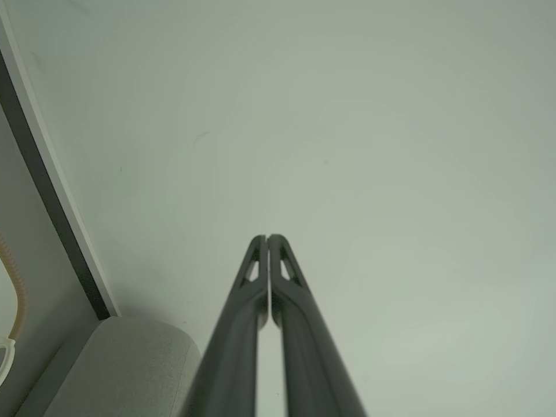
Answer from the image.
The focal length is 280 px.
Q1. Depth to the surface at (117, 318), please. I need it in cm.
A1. 68.7

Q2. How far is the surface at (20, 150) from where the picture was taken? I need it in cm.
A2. 52.7

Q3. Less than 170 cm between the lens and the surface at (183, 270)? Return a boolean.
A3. True

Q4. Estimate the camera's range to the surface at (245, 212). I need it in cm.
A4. 61.9

